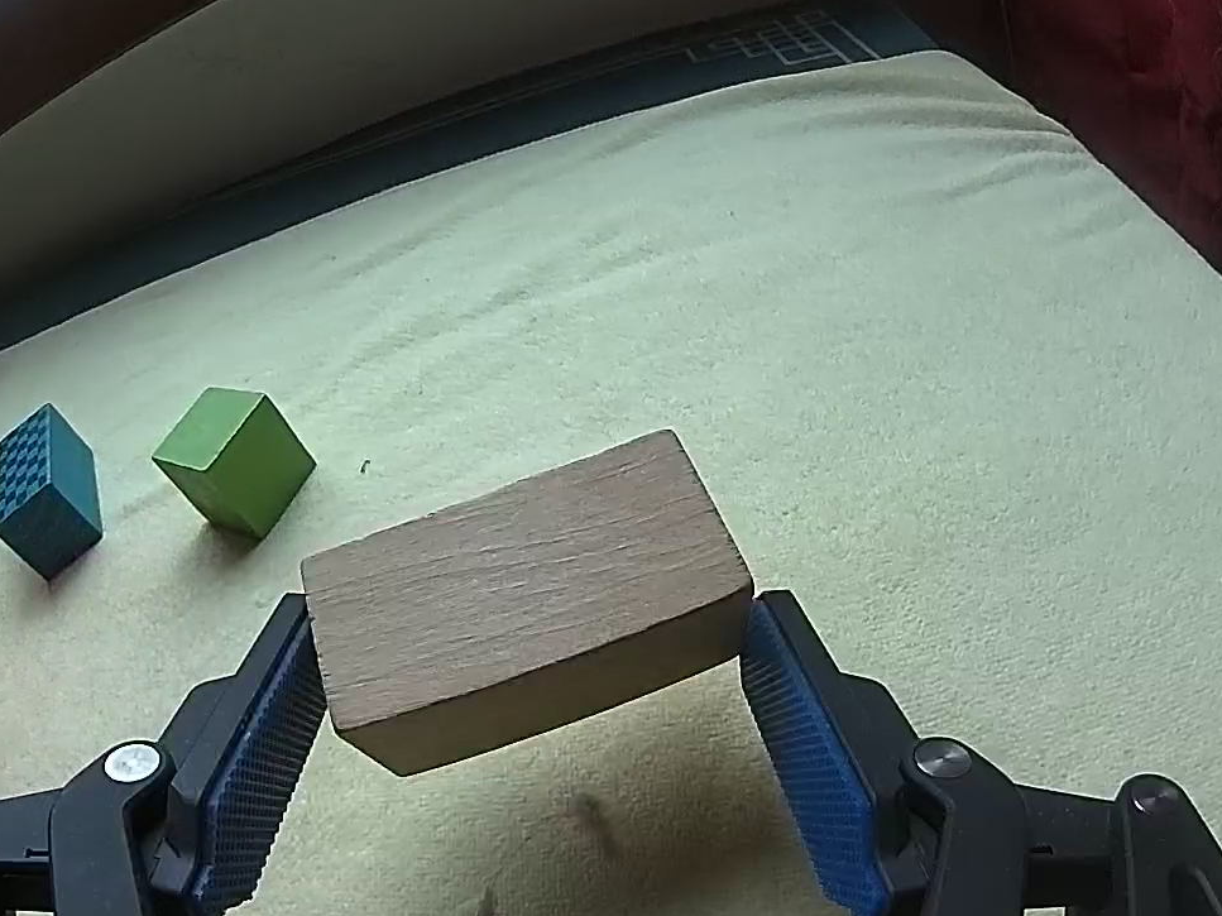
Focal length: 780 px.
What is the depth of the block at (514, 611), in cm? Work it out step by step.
Physical size ≈ 5.8 cm
Edge pixels: (323, 681), (729, 534)
Apparent size = sqrt((729 - 323)^2 + (681 - 534)^2) = 432 px
Depth = focal length * physical size / apparent size = 780 * 5.8 / 432 = 10.5 cm
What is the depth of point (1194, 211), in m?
0.200
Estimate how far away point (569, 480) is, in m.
0.110
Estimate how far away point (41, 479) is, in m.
0.206
